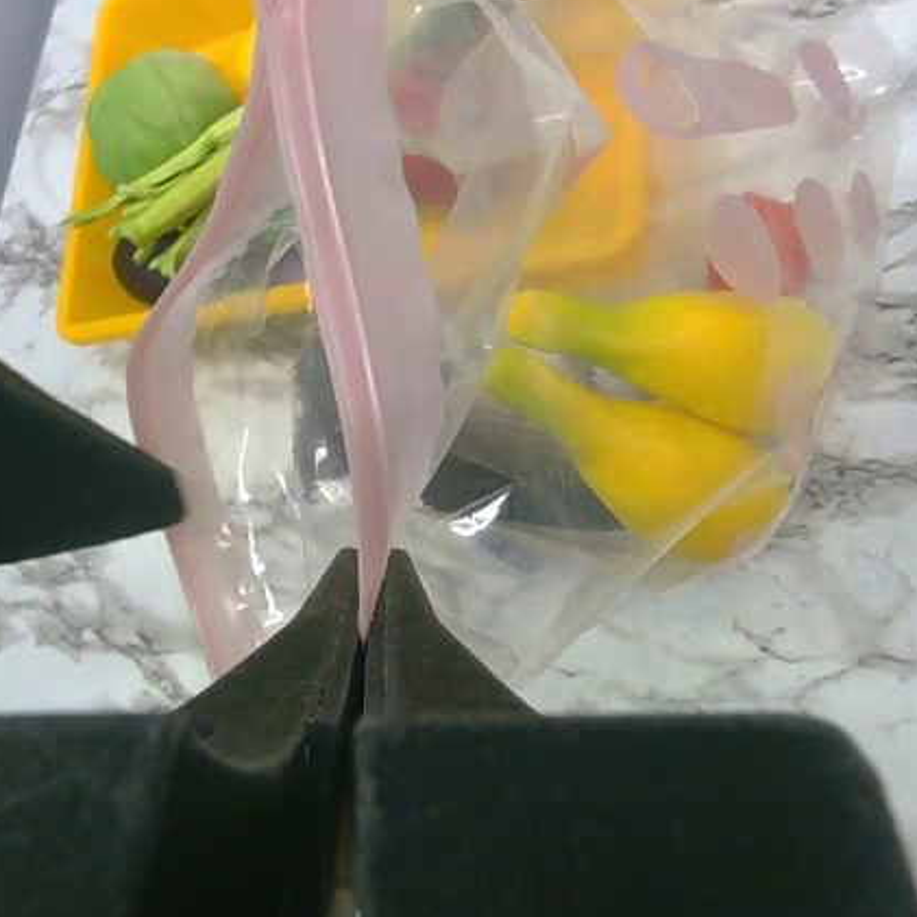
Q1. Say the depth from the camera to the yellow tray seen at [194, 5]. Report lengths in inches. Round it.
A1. 22 inches

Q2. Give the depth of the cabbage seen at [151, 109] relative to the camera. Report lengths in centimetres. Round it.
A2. 50 centimetres

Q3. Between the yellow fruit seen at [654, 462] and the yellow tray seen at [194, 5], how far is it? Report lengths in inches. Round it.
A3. 20 inches

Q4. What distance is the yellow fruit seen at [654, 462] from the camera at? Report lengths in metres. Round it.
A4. 0.21 metres

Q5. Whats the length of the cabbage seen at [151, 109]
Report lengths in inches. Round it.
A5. 4 inches

